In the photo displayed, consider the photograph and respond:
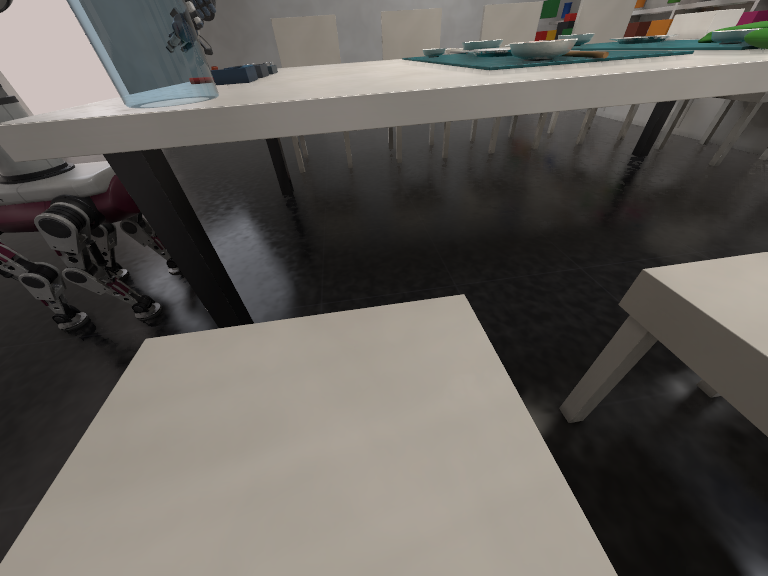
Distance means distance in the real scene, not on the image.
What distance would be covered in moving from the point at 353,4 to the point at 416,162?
370.9cm

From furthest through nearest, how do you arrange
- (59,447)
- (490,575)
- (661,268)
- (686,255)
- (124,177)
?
(686,255) → (59,447) → (124,177) → (661,268) → (490,575)

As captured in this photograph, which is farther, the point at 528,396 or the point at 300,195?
the point at 300,195

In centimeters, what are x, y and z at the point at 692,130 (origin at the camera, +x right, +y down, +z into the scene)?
(295.0, -150.6, 266.0)

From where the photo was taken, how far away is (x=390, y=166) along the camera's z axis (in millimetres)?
2540

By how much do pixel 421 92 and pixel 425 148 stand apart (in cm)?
263.4

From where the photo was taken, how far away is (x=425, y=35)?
2.443 meters

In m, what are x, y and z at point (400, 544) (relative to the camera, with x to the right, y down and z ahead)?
(0.014, 0.222, 0.241)

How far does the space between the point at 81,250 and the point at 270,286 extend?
0.628m

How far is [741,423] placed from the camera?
756 mm

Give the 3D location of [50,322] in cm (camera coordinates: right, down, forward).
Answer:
(-145.2, 15.0, 121.1)

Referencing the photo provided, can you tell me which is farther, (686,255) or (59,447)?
(686,255)

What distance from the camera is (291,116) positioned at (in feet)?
1.762

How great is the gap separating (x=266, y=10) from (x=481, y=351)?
603.8 cm

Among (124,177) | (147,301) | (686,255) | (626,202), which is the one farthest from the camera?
(626,202)

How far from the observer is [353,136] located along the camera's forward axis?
349.2cm

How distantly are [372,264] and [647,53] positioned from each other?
1154 millimetres

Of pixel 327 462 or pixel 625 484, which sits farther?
pixel 625 484

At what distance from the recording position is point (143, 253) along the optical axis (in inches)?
63.42

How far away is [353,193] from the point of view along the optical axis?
2111mm

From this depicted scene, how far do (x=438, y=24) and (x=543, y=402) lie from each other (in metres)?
3.062

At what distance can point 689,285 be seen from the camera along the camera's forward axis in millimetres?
461

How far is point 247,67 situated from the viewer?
933mm
